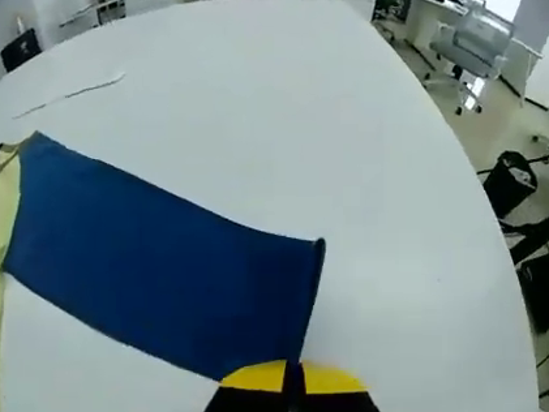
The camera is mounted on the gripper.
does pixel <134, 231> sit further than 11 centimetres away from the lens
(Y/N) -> Y
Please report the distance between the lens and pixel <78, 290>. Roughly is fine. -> about 15 centimetres
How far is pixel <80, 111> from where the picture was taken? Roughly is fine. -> about 31 centimetres
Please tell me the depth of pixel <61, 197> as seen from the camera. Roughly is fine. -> about 20 centimetres
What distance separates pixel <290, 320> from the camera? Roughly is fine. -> about 14 centimetres
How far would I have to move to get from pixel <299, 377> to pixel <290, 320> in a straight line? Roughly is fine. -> about 5 centimetres
